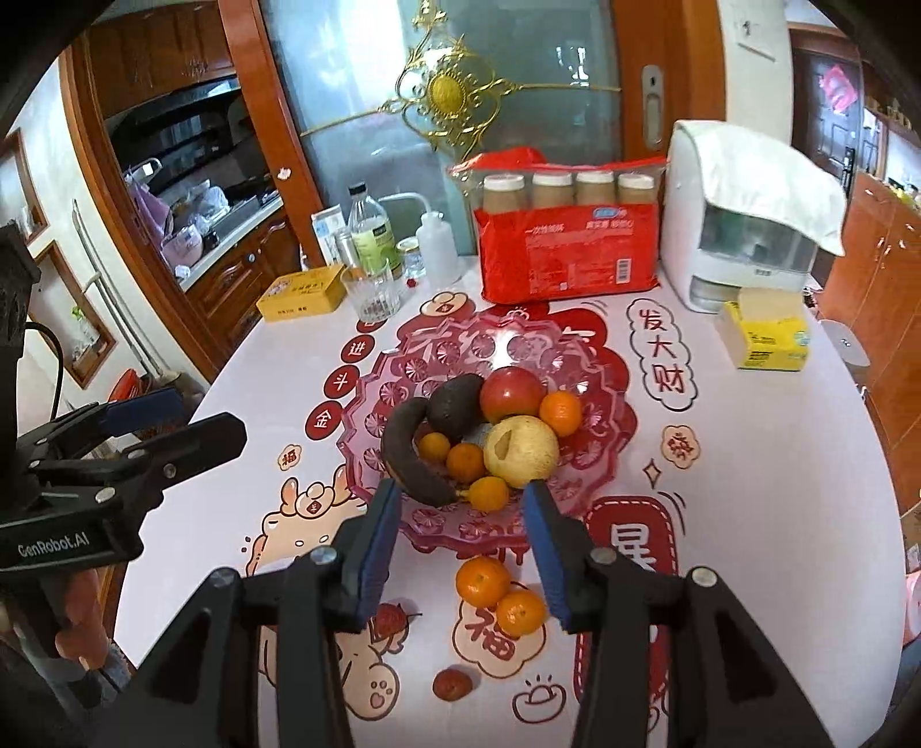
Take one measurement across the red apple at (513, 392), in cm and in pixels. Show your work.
Real size ≈ 6.7 cm
Endpoints: (479, 399), (544, 386)
Size in the image = √((544 − 479)² + (399 − 386)²) = 66 px
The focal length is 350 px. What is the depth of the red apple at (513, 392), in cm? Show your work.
Depth = focal length × real size / size in the image = 350 × 6.7 / 66 = 35.5 cm
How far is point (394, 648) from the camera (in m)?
0.25
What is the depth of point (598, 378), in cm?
33.3
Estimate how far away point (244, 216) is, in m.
1.30
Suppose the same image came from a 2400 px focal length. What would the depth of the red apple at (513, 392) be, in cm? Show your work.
Depth = focal length × real size / size in the image = 2400 × 6.7 / 66 = 243.6 cm
